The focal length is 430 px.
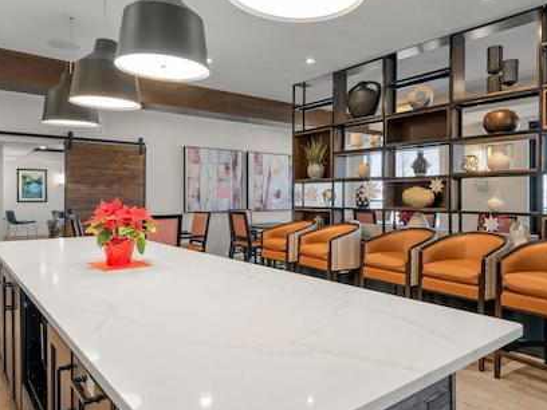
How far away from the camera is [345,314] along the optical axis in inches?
53.5

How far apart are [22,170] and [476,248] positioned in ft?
40.0

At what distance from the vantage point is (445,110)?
403 cm

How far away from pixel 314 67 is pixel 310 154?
107 cm

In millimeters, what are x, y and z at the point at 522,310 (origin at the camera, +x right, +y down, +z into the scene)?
(1631, 690, 2671)

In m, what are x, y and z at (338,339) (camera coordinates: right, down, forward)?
(0.17, 0.35, 1.12)

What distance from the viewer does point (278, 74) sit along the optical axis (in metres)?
5.63

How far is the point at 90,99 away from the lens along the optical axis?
108 inches

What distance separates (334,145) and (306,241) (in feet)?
4.12

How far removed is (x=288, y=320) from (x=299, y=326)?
6 centimetres

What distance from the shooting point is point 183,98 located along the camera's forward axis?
6.12 meters

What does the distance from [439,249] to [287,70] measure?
122 inches

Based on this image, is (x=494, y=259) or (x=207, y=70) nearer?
(x=207, y=70)

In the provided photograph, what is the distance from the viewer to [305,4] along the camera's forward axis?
139 centimetres

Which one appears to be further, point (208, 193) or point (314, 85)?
point (208, 193)

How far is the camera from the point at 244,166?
834cm

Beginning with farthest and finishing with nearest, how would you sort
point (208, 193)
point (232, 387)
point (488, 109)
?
1. point (208, 193)
2. point (488, 109)
3. point (232, 387)

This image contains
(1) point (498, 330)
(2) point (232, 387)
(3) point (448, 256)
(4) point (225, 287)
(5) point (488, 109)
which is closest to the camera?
(2) point (232, 387)

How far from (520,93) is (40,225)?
40.6 ft

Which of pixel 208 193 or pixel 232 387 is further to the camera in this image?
pixel 208 193

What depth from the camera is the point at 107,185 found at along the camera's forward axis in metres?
6.88

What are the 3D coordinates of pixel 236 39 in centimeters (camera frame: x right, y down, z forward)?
(-36, -169, 445)

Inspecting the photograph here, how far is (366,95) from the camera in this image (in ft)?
15.3
